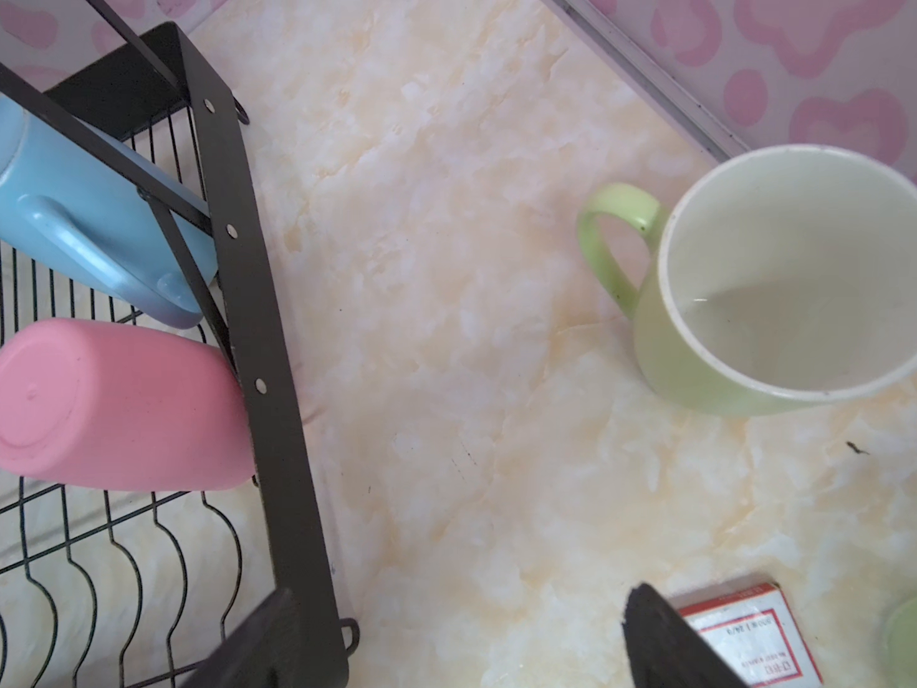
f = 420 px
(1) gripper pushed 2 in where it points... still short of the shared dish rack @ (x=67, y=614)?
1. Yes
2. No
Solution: 1. Yes
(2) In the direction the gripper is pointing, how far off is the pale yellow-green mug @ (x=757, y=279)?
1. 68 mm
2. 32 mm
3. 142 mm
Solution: 3. 142 mm
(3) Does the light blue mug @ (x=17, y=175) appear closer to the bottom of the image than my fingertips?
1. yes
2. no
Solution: 2. no
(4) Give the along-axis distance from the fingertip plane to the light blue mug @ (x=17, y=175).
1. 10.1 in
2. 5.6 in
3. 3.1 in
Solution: 2. 5.6 in
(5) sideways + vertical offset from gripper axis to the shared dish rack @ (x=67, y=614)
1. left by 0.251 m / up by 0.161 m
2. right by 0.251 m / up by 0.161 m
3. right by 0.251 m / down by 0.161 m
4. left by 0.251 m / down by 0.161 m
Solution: 4. left by 0.251 m / down by 0.161 m
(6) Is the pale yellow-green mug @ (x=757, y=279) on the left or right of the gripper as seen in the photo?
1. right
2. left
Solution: 1. right
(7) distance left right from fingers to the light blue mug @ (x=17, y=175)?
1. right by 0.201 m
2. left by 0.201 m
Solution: 2. left by 0.201 m
